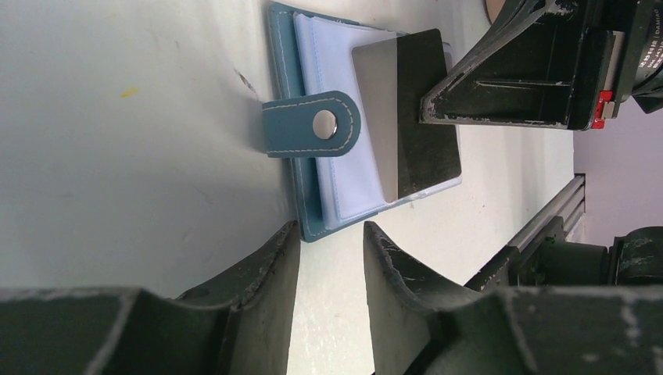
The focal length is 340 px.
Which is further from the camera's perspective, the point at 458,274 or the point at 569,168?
the point at 569,168

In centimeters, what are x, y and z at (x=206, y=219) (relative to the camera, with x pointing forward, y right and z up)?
(12.5, -4.8, -1.2)

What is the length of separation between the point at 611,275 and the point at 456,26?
309 millimetres

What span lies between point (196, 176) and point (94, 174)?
3.1 centimetres

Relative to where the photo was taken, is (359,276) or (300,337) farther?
(359,276)

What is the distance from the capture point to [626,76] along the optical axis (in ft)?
0.570

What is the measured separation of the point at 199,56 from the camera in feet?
0.400

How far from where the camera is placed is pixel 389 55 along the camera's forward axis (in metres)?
0.177

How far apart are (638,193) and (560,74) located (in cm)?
56.6

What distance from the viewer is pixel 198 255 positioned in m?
0.123

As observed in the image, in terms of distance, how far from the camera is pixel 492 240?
322 mm

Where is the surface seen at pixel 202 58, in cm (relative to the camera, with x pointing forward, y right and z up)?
(12.3, -4.8, 4.8)

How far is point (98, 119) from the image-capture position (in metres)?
0.101

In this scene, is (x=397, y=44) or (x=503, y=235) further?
(x=503, y=235)

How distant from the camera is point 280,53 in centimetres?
14.3

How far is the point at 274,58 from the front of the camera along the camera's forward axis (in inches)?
5.67

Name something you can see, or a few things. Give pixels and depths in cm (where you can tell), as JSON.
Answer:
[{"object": "card holder", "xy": [285, 93]}, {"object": "dark credit card", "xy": [419, 132], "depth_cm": 19.2}]

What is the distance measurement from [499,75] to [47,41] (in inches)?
7.72
